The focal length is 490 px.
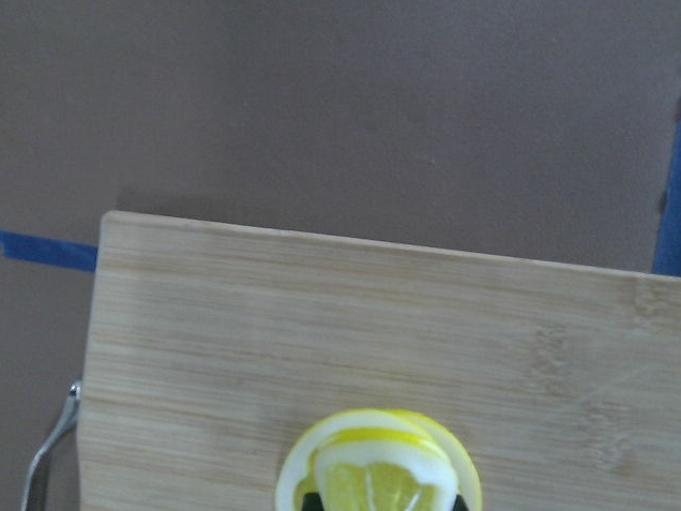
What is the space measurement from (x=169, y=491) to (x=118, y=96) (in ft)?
0.48

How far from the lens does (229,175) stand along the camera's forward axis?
18.8 centimetres

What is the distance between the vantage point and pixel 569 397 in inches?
6.25

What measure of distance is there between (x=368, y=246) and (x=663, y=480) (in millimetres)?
120

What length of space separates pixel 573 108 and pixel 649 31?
0.125ft

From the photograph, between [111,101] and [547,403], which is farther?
[111,101]

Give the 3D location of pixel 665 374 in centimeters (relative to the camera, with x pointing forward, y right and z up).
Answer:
(15.6, 10.3, -3.8)

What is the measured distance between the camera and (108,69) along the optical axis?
192 mm

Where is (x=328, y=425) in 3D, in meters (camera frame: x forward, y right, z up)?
(0.148, -0.004, -0.051)

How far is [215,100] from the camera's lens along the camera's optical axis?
0.619 feet

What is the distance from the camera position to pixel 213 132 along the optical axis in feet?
0.62

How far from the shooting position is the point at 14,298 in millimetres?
195

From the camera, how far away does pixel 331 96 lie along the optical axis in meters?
0.18

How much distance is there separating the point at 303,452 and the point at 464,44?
151mm

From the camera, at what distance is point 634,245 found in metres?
0.17

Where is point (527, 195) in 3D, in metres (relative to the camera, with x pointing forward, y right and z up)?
(0.179, 0.068, 0.022)

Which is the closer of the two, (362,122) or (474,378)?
(474,378)

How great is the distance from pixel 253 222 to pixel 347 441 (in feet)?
0.29

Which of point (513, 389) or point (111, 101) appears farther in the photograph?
point (111, 101)

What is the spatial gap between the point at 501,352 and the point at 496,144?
75mm

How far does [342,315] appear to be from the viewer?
6.49 inches
